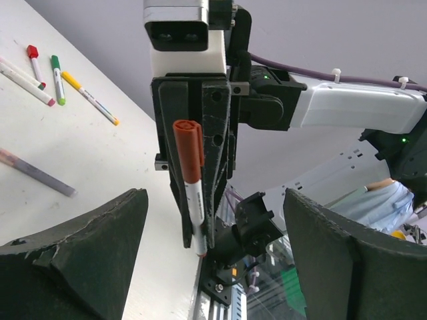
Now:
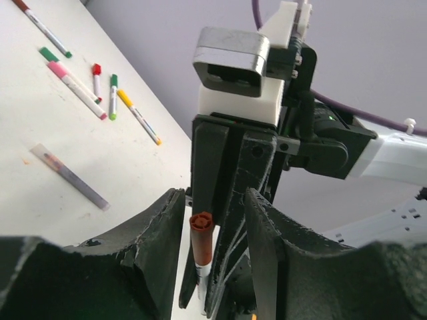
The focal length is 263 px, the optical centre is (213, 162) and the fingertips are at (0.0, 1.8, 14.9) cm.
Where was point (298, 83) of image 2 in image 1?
[236, 43]
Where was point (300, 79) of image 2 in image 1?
[237, 39]
